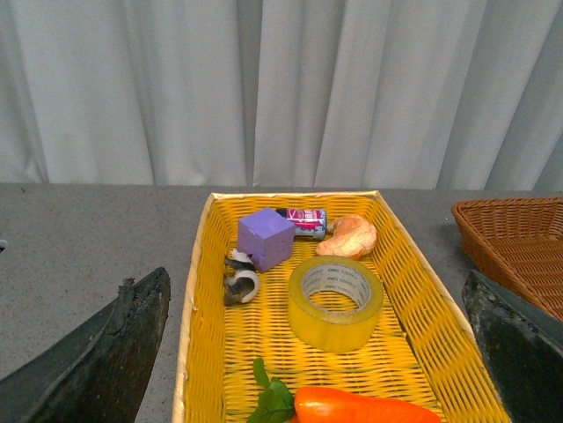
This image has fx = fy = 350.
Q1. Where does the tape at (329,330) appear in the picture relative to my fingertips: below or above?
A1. below

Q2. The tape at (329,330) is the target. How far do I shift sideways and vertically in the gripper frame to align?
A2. right 1.6 inches, down 8.8 inches

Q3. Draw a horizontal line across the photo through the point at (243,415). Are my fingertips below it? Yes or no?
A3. no

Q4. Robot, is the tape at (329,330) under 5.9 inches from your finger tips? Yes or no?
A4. no

